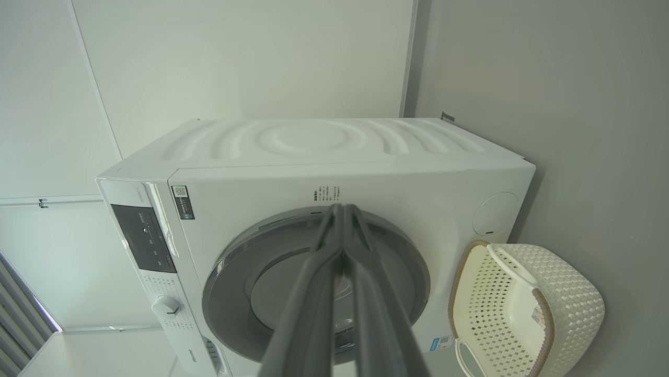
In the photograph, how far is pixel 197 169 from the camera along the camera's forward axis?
42.6 cm

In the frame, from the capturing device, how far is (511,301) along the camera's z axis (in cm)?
56.5

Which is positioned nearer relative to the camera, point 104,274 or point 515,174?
point 515,174

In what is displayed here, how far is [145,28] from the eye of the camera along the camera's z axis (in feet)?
2.58

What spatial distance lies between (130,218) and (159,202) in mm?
72

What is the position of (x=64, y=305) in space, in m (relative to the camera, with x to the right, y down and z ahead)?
(-1.299, 0.572, 1.183)

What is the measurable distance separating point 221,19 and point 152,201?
680 millimetres

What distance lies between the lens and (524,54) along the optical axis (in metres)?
0.54

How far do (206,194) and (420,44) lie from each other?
979 mm

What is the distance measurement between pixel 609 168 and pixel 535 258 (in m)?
0.19

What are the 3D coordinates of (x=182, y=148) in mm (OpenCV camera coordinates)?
(-298, -77, 510)

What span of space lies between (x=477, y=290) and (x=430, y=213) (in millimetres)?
247

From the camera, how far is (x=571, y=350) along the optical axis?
0.34m

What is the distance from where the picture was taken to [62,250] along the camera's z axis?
1.06 meters

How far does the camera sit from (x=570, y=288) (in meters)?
0.40

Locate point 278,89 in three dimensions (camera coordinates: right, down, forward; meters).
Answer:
(-0.187, -0.348, 0.909)

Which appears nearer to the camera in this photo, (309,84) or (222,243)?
(222,243)

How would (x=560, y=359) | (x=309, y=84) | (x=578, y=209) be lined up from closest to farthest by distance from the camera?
(x=560, y=359) → (x=578, y=209) → (x=309, y=84)

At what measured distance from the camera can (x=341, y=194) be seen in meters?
0.44

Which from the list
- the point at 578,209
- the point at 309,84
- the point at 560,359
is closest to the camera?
the point at 560,359

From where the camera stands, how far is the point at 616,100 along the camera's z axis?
369mm

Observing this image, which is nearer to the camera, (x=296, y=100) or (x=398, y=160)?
(x=398, y=160)

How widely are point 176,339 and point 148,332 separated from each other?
0.98 meters
